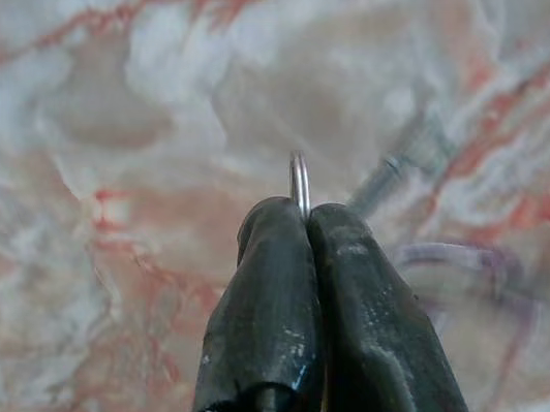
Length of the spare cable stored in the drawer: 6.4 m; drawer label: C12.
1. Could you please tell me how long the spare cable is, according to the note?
6.4 m
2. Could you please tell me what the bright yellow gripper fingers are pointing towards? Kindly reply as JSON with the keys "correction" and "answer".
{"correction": "The gripper fingers are black or dark grey, not bright yellow.", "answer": "They point towards a marbled surface with reddish veins."}
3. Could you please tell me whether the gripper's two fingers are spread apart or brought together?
Brought together
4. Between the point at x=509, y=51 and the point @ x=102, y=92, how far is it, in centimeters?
30.2 cm.
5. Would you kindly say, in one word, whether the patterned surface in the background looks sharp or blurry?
Blurry
